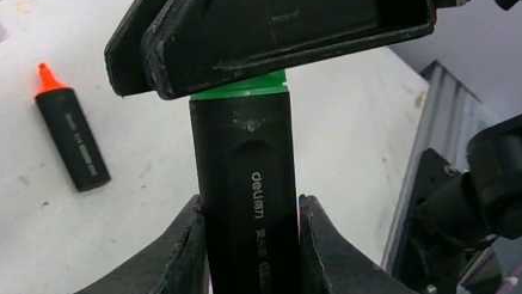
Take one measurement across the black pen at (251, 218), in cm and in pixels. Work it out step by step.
Real size ≈ 2.4 cm
Endpoints: (205, 224), (297, 213)
Size in the image = √((297 - 205)² + (224 - 213)²) = 93 px
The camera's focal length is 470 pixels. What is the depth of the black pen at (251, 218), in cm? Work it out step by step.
Distance from the camera = focal length × real size / size in the image = 470 × 2.4 / 93 = 12.1 cm
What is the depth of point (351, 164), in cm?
47.9
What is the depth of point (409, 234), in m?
0.454
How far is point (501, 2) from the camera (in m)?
0.227
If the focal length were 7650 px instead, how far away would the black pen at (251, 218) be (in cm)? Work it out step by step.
Distance from the camera = focal length × real size / size in the image = 7650 × 2.4 / 93 = 197.4 cm
